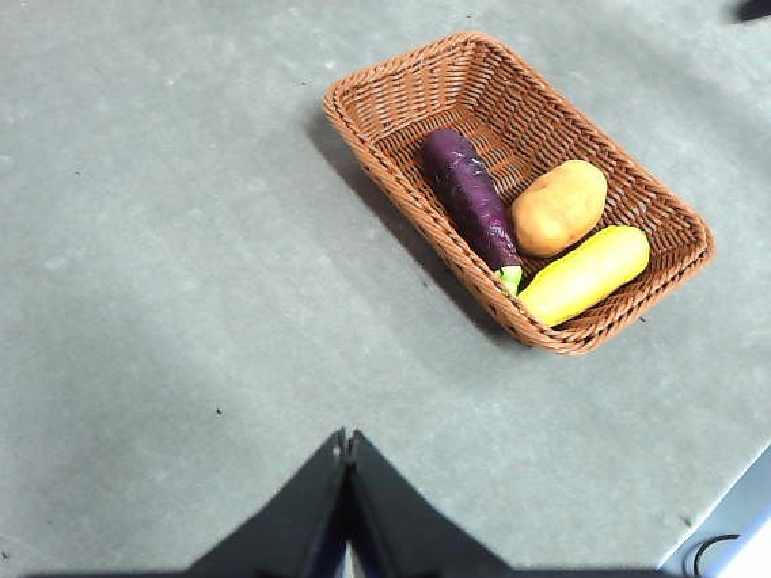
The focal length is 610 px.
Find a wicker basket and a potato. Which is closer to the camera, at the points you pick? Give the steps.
Wicker basket: pixel (464, 82), depth ≈ 58.4 cm
Potato: pixel (561, 204), depth ≈ 46.5 cm
Compare the depths: 46.5 < 58.4
Closer: potato
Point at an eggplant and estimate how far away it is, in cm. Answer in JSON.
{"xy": [455, 172], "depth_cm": 49.6}
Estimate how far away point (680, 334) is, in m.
0.506
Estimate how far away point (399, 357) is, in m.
0.458
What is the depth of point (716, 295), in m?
0.533
